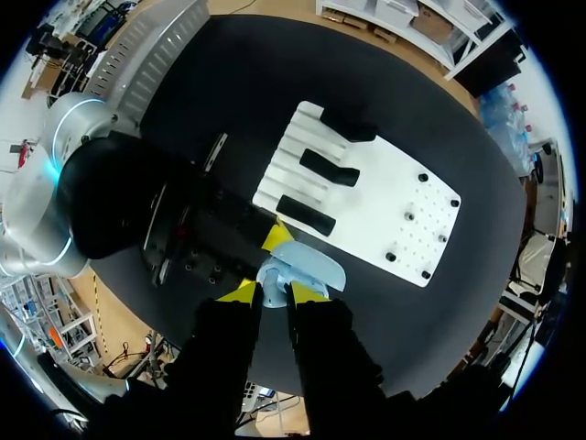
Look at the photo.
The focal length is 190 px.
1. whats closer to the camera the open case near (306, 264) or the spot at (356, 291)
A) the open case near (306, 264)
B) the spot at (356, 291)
A
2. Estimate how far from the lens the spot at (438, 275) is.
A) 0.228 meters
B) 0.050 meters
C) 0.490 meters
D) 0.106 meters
A
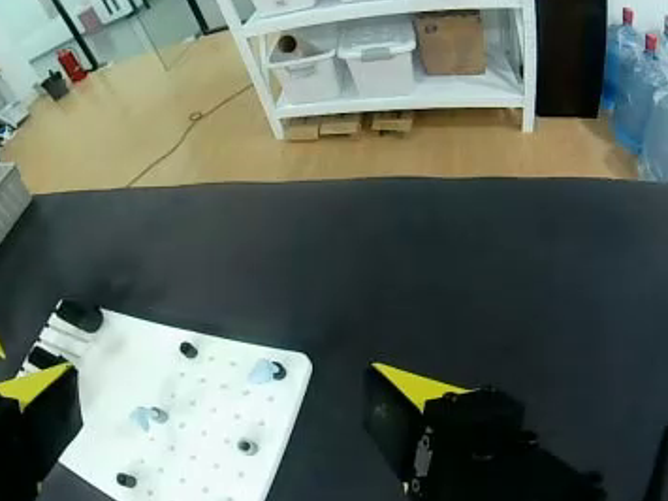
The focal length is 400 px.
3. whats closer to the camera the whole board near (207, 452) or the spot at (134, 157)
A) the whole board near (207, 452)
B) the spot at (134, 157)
A
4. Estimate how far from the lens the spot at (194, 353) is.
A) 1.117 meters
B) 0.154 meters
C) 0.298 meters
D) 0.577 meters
C
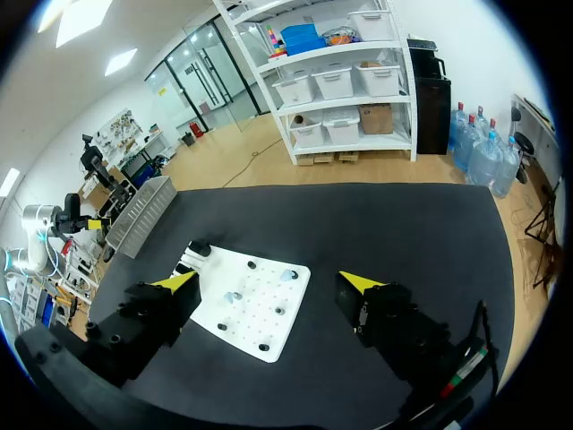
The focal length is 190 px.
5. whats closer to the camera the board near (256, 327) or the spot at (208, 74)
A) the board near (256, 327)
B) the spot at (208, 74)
A
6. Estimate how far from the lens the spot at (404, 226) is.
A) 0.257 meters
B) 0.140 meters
A
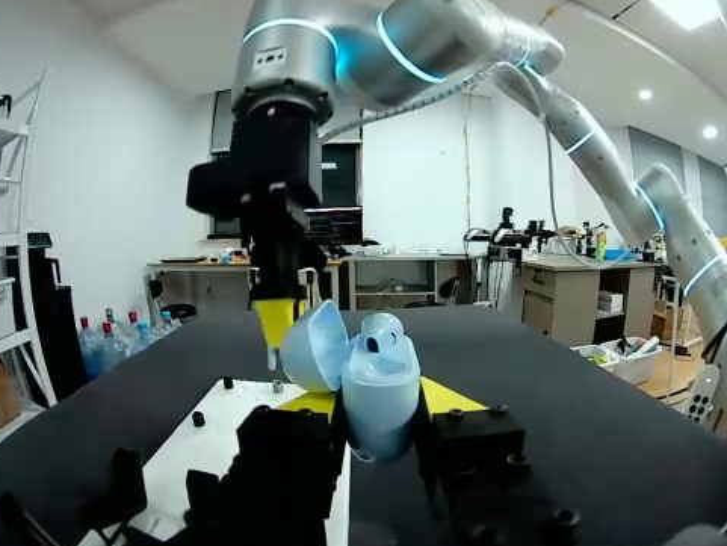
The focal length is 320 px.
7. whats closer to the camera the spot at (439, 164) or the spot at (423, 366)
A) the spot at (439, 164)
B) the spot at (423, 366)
B
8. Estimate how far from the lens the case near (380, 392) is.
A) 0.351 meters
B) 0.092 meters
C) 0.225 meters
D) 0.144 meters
B
